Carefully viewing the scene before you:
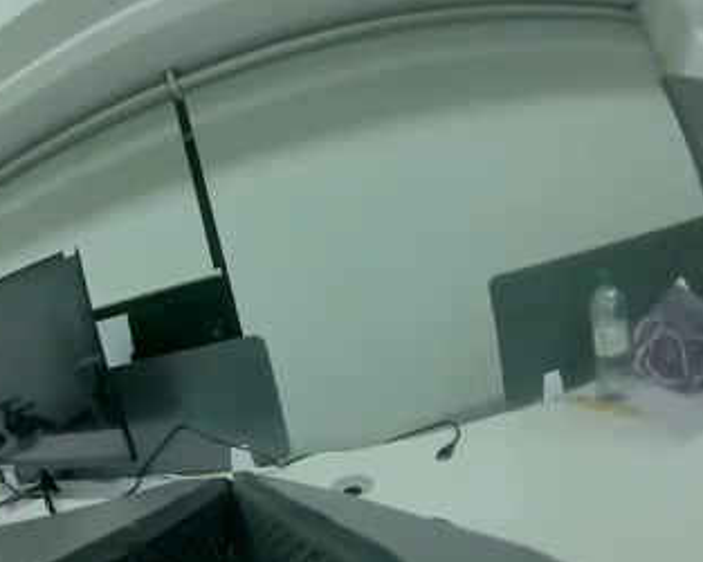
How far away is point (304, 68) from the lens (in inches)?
38.04

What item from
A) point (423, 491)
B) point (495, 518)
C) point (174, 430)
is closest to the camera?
point (495, 518)

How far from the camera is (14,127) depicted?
2.354 ft

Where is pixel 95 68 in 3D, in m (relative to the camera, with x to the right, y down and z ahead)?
(-0.672, -0.649, 0.722)

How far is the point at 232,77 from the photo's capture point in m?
0.945

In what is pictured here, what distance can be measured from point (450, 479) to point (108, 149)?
1.242 meters

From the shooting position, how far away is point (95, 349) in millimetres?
429

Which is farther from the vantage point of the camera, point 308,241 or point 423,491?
point 308,241

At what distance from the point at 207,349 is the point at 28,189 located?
102.2 centimetres

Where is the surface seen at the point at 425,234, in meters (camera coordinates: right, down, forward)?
(0.197, -0.120, 0.951)

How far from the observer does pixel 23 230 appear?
2.746 feet

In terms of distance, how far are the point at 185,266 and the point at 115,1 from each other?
85.2cm

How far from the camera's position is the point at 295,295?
0.905 meters

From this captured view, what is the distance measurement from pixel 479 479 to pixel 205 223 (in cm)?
85.8

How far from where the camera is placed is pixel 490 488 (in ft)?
1.483

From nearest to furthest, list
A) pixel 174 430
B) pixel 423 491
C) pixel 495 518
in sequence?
pixel 495 518
pixel 423 491
pixel 174 430

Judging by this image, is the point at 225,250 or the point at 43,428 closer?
the point at 43,428

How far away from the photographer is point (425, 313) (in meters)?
0.933

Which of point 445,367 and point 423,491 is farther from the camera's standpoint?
point 445,367

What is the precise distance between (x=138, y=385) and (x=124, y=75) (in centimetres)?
91.8

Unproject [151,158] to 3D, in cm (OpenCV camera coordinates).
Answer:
(-58.0, -39.5, 90.1)

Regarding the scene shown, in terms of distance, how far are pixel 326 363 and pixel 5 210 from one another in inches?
50.64

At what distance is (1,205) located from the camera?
2.728 feet
